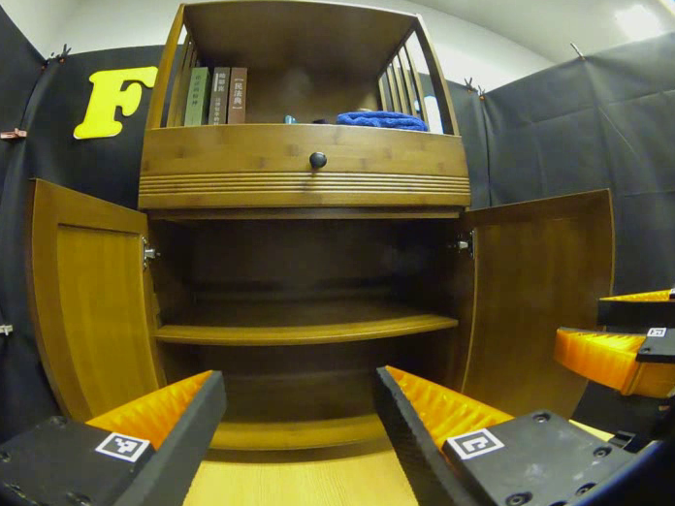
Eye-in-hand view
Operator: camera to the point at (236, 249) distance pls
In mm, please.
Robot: It's roughly 791 mm from the lens.
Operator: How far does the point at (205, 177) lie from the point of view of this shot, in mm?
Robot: 426 mm from the camera.
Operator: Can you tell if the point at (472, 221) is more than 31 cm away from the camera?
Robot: yes
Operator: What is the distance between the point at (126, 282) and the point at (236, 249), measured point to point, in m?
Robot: ~0.453 m
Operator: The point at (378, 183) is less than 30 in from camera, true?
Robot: yes
